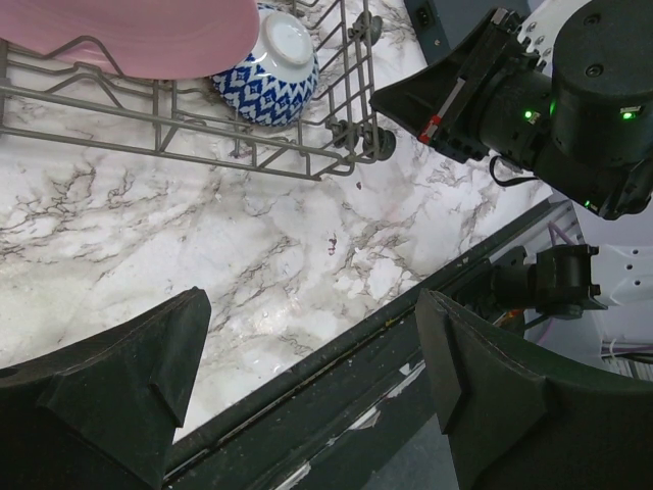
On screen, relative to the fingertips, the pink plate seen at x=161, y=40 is higher.
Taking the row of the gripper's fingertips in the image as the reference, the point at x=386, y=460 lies below it.
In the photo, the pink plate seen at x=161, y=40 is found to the left of the gripper.
